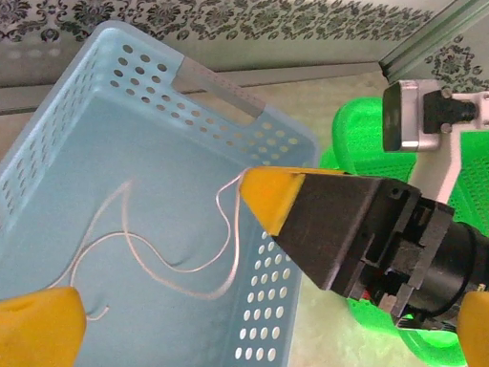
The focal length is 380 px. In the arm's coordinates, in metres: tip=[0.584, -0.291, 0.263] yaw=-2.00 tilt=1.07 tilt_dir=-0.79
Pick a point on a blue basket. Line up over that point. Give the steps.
Blue basket: at (114, 124)
Spot straight below the gripper: (93, 352)
Gap right in the picture ≈ -0.024 m, after correcting for the viewing angle (in raw pixels, the point is right of the landing spot)
Gap up in the picture ≈ 0.184 m
Picture right, in the arm's axes = (cos(yaw), sin(yaw)) = (cos(-2.00), sin(-2.00)) = (-0.416, -0.909)
Picture up, in the arm's axes = (-sin(yaw), cos(yaw)) = (0.909, -0.416)
Move = gap right · picture right + gap up · picture up = -0.024 · (-0.416, -0.909) + 0.184 · (0.909, -0.416) = (0.177, -0.055) m
New position = tip + move = (0.584, -0.291) + (0.177, -0.055) = (0.761, -0.346) m
Distance to move = √(0.177² + (-0.055)²) = 0.185 m
Lined up before the move (within 0.02 m)? 0.185 ≥ 0.02, so no
